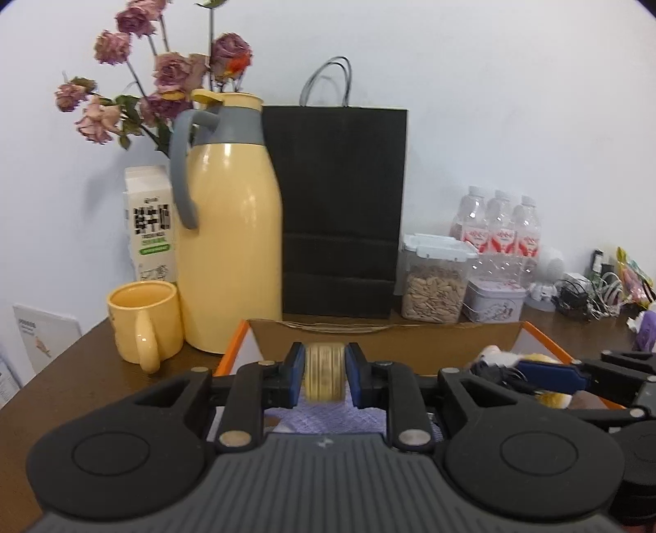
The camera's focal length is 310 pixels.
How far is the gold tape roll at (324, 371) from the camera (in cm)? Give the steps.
True span ~ 2.6 cm
Opposite edges: (323, 342), (323, 403)
Span in pixels = 403 - 342 = 61 px
Distance = focal length * true span / span in pixels = 310 * 2.6 / 61 = 13.2 cm
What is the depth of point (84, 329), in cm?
65.9
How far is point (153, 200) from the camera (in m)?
0.39
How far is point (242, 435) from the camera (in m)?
0.06
